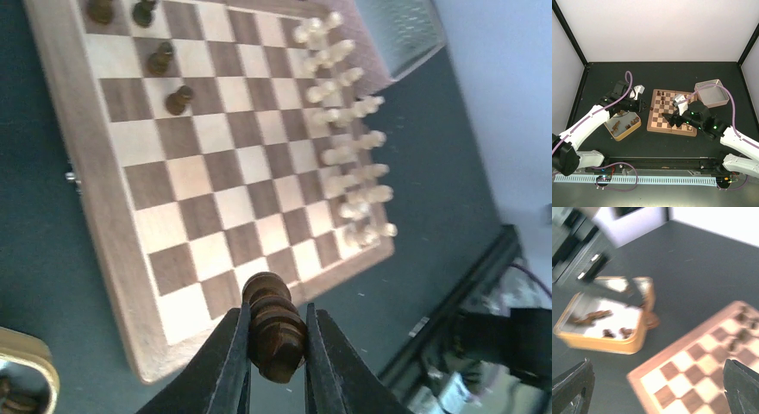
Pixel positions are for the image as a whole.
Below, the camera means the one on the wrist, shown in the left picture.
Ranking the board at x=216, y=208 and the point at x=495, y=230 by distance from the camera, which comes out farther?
When the board at x=216, y=208 and the point at x=495, y=230 are compared by camera distance, the farther is the point at x=495, y=230.
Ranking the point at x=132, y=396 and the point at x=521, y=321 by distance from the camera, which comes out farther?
When the point at x=132, y=396 and the point at x=521, y=321 are compared by camera distance, the farther is the point at x=521, y=321.
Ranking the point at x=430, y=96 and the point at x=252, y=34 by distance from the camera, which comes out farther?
When the point at x=430, y=96 and the point at x=252, y=34 are compared by camera distance, the farther is the point at x=430, y=96.
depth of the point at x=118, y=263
Seen from the camera, the point at x=118, y=263 lies at a depth of 21.8 cm.
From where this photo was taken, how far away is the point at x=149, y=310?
Measured from the camera, the point at x=149, y=310 is 22.5 cm away.
